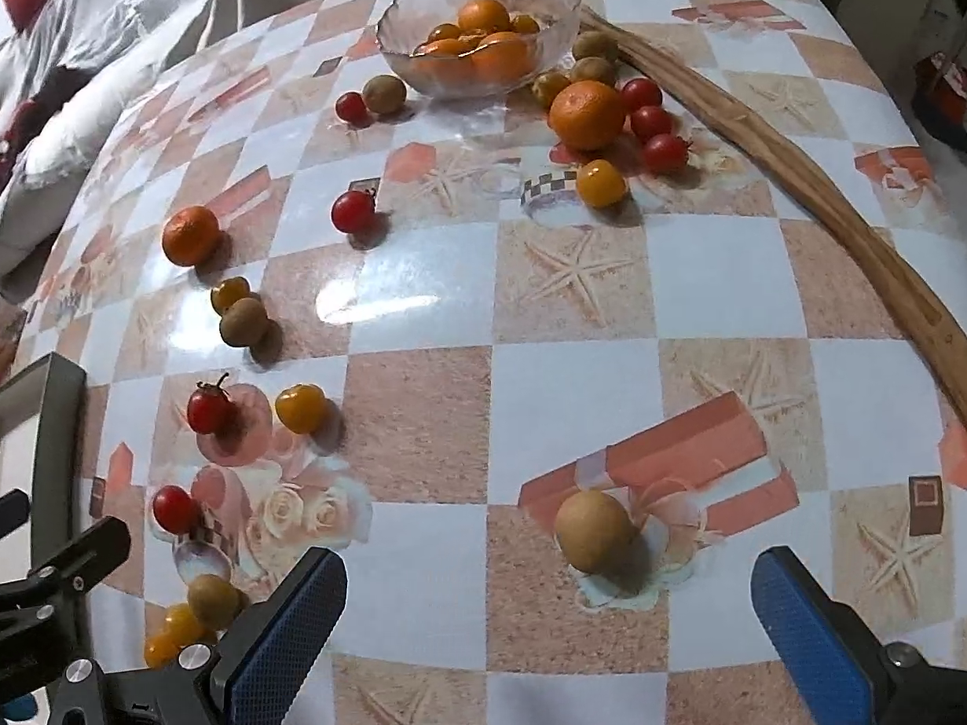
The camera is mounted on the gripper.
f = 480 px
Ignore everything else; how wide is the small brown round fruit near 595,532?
1.0 inches

